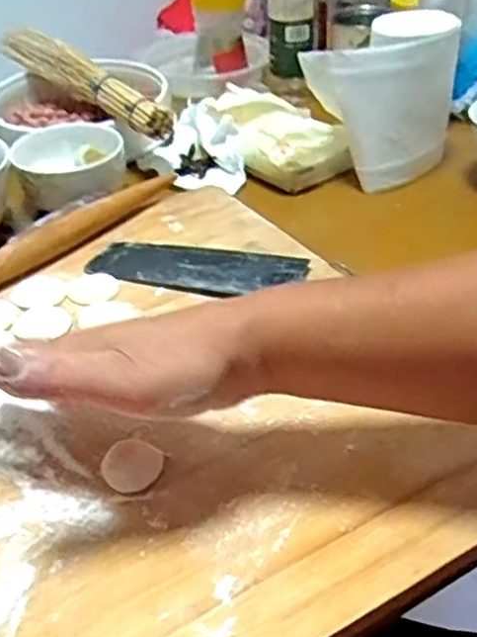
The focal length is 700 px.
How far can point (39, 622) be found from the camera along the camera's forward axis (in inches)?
13.22

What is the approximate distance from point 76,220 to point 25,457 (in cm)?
26.2

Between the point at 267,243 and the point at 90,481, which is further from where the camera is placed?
the point at 267,243

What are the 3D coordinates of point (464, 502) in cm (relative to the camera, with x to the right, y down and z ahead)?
(12.6, 10.3, 38.2)

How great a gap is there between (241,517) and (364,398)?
0.314 ft

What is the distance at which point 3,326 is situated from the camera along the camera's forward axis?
0.527m

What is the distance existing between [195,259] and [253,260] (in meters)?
0.048

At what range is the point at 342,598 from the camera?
0.339m

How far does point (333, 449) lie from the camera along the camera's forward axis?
1.373 ft

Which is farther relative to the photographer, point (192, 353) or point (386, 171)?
point (386, 171)

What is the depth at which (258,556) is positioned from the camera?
0.358 meters

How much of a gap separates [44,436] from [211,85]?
64.5 centimetres

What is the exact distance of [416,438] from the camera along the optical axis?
41.7cm

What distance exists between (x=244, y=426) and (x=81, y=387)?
14.6 centimetres

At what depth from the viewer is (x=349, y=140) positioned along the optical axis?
723 mm

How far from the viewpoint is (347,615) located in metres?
0.332

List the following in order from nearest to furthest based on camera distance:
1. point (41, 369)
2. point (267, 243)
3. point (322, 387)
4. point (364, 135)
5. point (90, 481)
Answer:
point (41, 369)
point (322, 387)
point (90, 481)
point (267, 243)
point (364, 135)

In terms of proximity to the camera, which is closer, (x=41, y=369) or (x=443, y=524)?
(x=41, y=369)

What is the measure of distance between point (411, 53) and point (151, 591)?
0.533 m

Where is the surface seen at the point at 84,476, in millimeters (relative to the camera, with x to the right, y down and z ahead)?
(-91, 94, 410)

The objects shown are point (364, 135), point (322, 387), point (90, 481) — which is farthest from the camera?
point (364, 135)

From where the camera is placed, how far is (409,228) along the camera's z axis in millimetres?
726

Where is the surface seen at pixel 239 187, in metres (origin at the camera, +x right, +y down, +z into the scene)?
(0.001, -0.135, 0.767)
